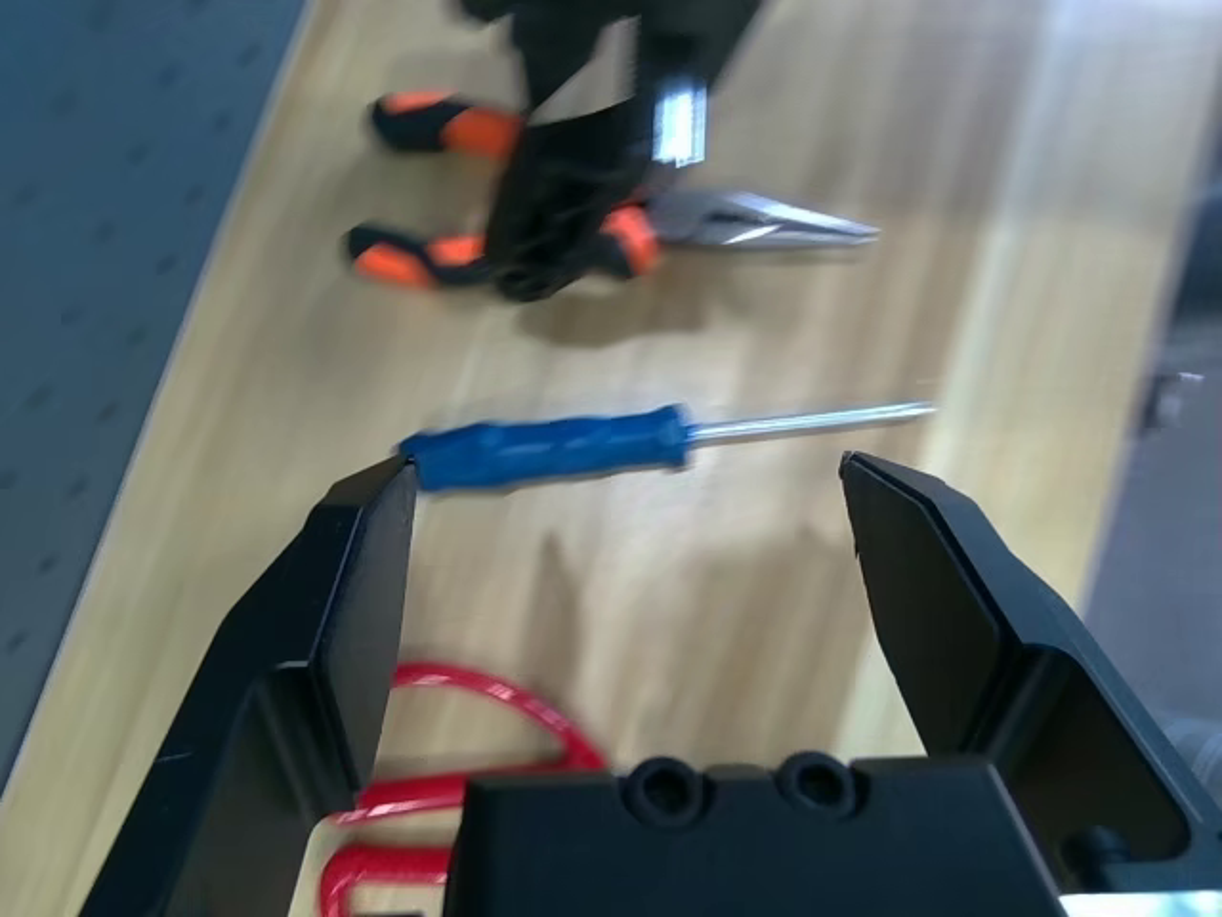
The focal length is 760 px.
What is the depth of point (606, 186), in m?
0.172
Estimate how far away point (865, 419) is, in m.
0.218
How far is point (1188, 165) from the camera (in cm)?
21.8
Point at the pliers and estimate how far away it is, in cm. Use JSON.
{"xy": [413, 123], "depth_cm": 24.8}
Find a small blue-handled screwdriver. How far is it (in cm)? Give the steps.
Position in the image: (482, 457)
Edge pixels: (665, 408), (670, 467)
Size in the image = √((670 - 665)² + (467 - 408)²) = 59 px
Real size ≈ 1.8 cm
Depth = focal length × real size / size in the image = 760 × 1.8 / 59 = 23.2 cm
